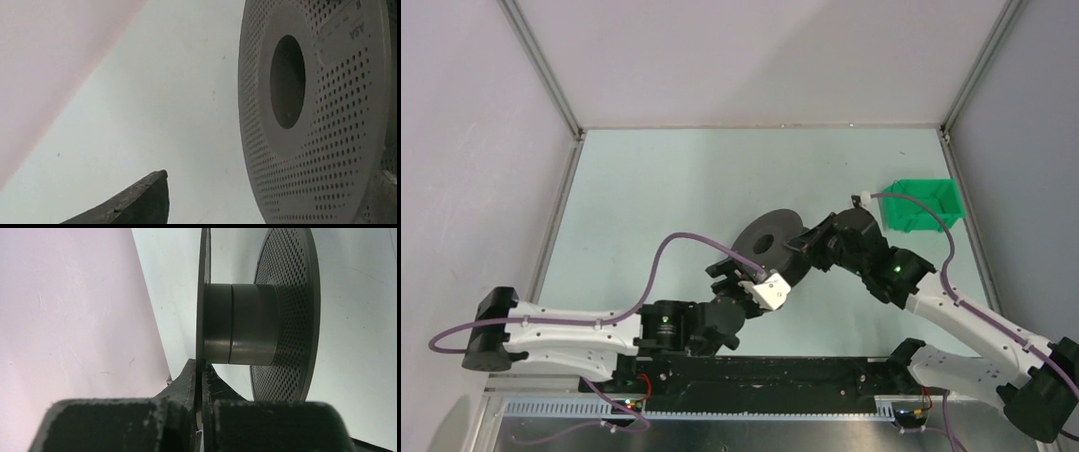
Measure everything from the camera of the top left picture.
(1) Depth estimate for the spool @ column 327, row 119, please. Roughly is fine.
Solution: 19 cm
(2) Point column 72, row 32 and point column 214, row 206: which is further from the camera?
Solution: point column 72, row 32
(3) Given point column 395, row 7 and point column 321, row 208, return the one closer to the camera.
Solution: point column 321, row 208
(4) Is point column 332, row 30 out past 10 cm from the camera? Return a boolean.
Solution: true
